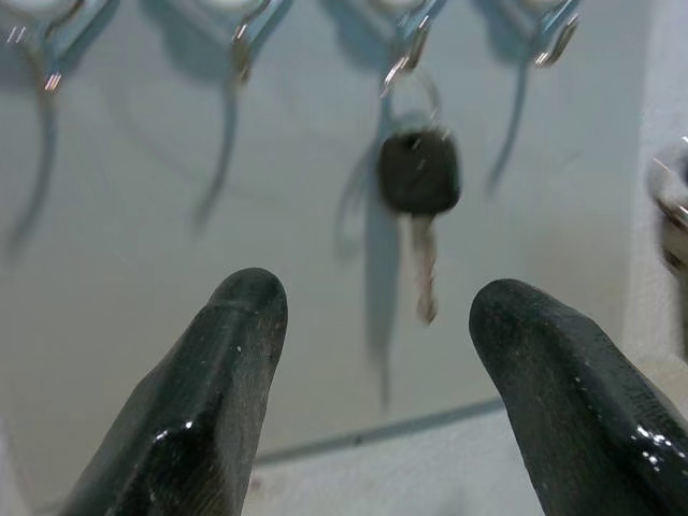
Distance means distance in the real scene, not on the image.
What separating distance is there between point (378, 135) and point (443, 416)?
139 millimetres

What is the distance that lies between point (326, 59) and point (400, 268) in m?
0.085

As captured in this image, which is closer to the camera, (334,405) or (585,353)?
(585,353)

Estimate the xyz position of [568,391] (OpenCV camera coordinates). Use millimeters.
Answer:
(34, 20, 65)

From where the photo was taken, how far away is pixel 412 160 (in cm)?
16.2

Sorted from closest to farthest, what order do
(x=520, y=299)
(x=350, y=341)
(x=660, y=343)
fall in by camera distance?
(x=520, y=299)
(x=350, y=341)
(x=660, y=343)

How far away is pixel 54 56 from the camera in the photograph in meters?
0.140

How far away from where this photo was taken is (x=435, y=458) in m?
0.222

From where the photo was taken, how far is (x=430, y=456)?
0.221m

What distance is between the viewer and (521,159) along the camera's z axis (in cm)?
18.3

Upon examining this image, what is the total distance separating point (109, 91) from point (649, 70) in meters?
0.218

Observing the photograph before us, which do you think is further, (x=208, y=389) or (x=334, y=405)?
(x=334, y=405)

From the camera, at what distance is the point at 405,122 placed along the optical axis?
0.550 ft

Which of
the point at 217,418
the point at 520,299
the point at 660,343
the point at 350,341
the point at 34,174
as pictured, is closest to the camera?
the point at 217,418

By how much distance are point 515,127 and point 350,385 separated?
0.131 meters

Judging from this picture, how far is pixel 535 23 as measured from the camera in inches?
6.70

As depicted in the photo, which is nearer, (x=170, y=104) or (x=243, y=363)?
(x=243, y=363)

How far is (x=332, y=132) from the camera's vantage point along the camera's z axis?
163mm

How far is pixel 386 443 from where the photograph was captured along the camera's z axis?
212 millimetres

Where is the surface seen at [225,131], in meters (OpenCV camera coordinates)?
(-0.043, -0.044, 0.156)

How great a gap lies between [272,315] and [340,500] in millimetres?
166

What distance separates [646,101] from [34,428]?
29.0 cm

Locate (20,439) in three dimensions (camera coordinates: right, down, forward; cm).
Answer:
(-12.6, 7.2, 17.0)
